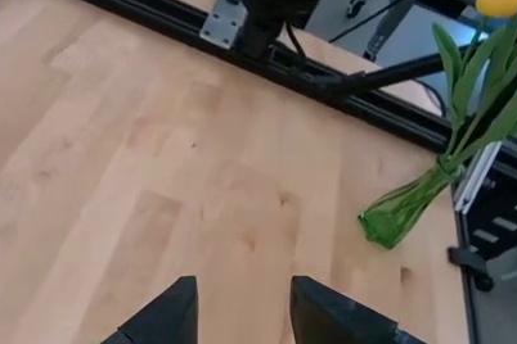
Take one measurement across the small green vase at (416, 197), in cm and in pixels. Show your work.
Real size ≈ 13.3 cm
Endpoints: (367, 238), (453, 167)
Size in the image = √((453 − 367)² + (238 − 167)²) = 112 px
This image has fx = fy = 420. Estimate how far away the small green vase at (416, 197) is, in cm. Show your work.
Depth = focal length × real size / size in the image = 420 × 13.3 / 112 = 49.9 cm
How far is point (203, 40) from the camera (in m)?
0.622
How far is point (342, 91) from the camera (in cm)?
64.0
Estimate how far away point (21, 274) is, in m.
0.381
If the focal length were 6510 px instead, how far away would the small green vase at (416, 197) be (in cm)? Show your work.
Depth = focal length × real size / size in the image = 6510 × 13.3 / 112 = 773.1 cm
